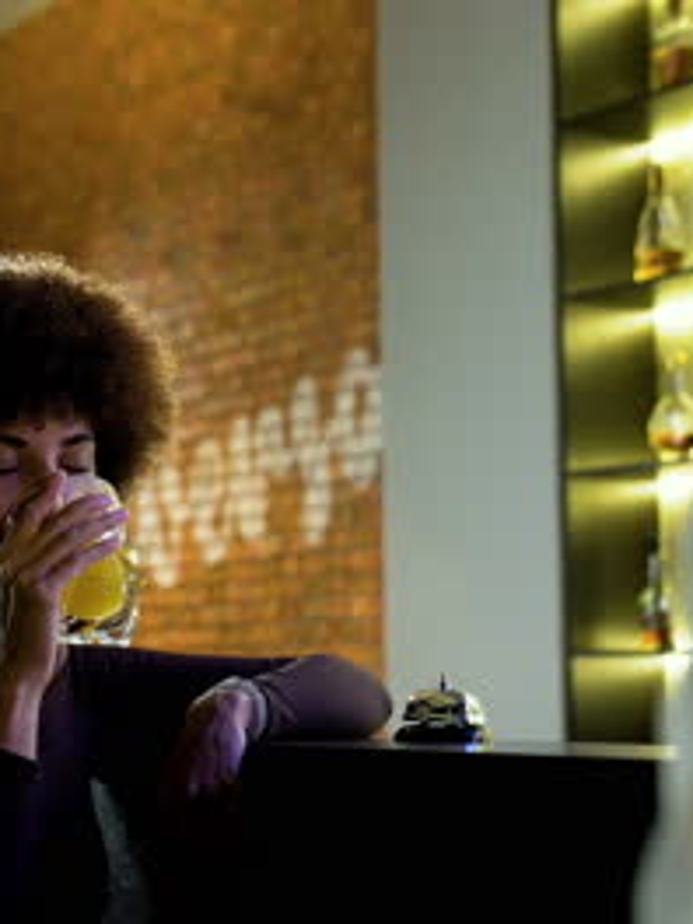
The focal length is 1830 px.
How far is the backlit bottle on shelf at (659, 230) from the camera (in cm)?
457.0
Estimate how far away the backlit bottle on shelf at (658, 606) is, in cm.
448.8
